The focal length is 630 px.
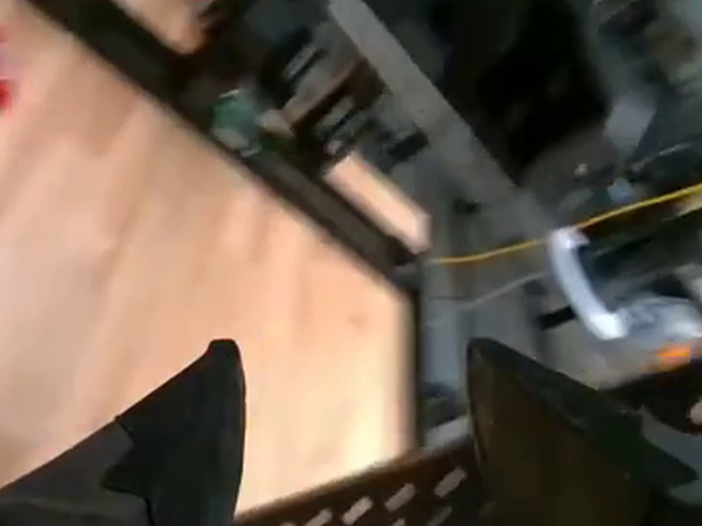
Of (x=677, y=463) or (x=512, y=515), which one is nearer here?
(x=677, y=463)

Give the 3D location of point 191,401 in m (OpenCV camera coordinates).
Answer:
(-0.020, 0.017, 0.077)

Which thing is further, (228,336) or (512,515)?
(228,336)

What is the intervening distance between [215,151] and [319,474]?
1.122ft

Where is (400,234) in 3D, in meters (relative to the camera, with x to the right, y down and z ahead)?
(0.065, -0.040, 0.859)

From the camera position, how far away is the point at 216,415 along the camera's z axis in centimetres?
8.1

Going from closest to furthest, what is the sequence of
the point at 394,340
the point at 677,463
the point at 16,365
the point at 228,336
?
the point at 677,463 < the point at 16,365 < the point at 228,336 < the point at 394,340

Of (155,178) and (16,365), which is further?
(155,178)

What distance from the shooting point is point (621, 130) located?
22.8cm

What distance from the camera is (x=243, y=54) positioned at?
57.3 cm

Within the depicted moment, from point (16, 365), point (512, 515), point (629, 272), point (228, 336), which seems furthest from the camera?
point (629, 272)

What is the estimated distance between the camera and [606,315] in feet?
6.723

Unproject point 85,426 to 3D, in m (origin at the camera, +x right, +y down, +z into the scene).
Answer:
(-0.177, 0.109, 0.402)

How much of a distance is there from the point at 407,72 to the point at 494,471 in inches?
6.25

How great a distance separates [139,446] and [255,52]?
1.772ft

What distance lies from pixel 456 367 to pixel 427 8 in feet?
2.048

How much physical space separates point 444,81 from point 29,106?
1.317 ft

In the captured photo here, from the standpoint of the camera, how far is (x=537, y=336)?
3.296 meters

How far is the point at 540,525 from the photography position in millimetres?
82

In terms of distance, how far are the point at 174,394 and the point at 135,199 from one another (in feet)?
1.594

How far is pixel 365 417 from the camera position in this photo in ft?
2.089

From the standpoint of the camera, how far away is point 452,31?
0.684 feet

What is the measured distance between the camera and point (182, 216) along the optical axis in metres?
0.566
